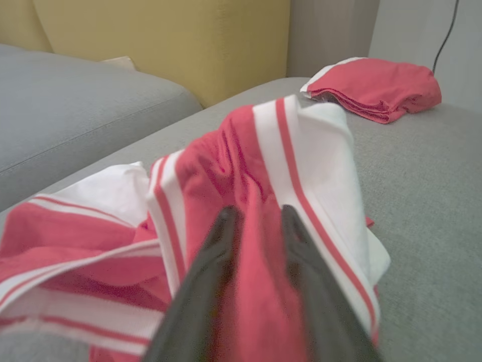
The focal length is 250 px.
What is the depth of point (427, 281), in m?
0.180
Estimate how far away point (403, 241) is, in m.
0.206
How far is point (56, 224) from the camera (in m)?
0.136
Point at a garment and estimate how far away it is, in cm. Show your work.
Pixel: (383, 88)
Edge pixels: (308, 80), (441, 99)
Apparent span = √((441 − 308)² + (99 − 80)²) = 134 px
True span ≈ 20.3 cm
Depth = focal length × true span / apparent span = 250 × 20.3 / 134 = 37.9 cm
